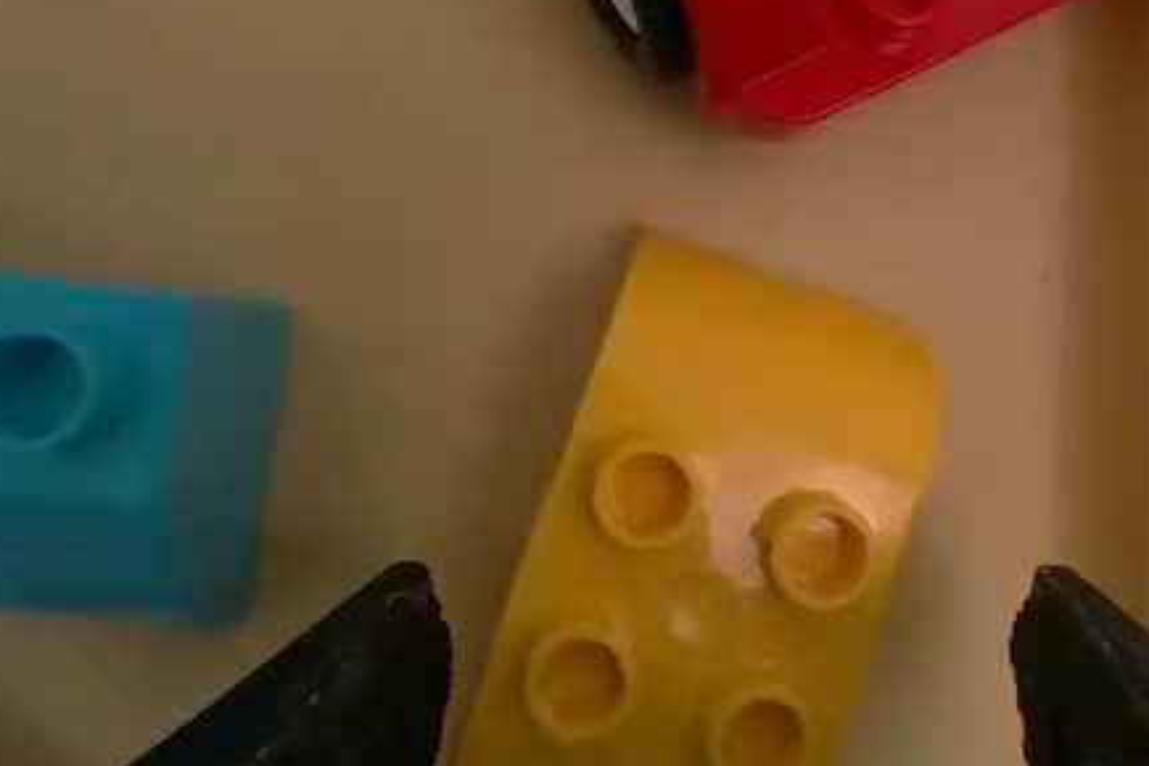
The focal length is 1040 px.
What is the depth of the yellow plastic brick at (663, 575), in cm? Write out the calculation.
Actual size ≈ 3.2 cm
Opposite edges: (533, 528), (871, 651)
Size in the image = √((871 - 533)² + (651 - 528)²) = 360 px
Depth = focal length × actual size / size in the image = 1040 × 3.2 / 360 = 9.2 cm
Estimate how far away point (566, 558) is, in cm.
9.1
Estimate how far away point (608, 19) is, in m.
0.11
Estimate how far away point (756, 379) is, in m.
0.10
